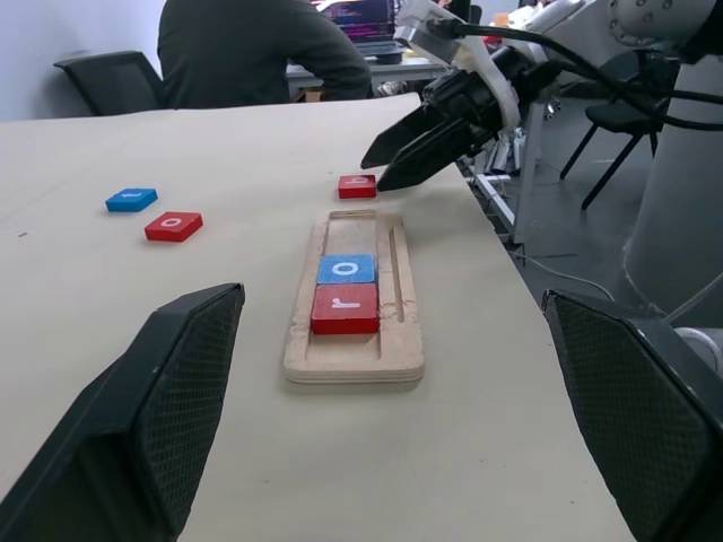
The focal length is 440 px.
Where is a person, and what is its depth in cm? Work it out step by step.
Pixel: (260, 51)
Endpoints: (157, 54), (360, 54)
Size in pixels = 360 - 157 = 203 px
Physical size ≈ 47.1 cm
Distance = focal length * physical size / size in pixels = 440 * 47.1 / 203 = 102.1 cm
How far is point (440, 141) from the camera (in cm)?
30.7
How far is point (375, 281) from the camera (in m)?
0.234
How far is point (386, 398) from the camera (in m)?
0.175
